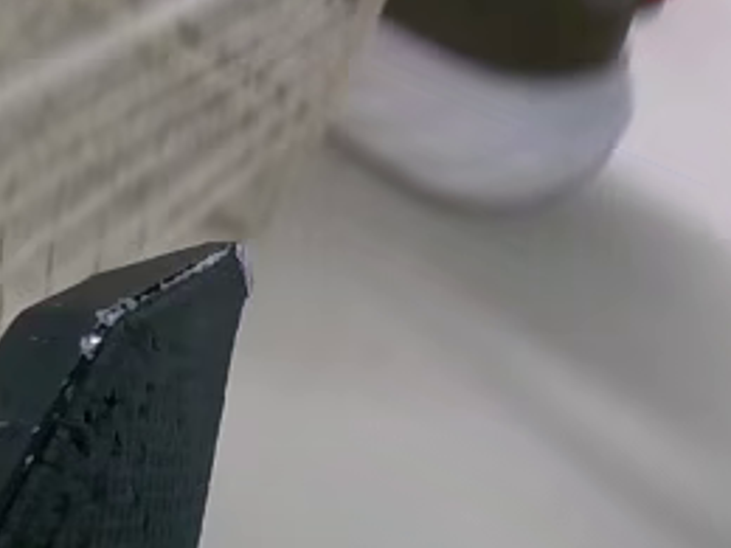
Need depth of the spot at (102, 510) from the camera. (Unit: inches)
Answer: 2.9 inches
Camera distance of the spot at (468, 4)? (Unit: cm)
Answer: 25.4 centimetres
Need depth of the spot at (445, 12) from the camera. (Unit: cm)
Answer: 25.6 centimetres
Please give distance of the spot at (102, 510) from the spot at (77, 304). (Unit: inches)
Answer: 0.6 inches
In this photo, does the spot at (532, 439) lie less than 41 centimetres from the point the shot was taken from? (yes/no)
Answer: yes
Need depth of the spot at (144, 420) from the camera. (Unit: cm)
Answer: 8.1 centimetres
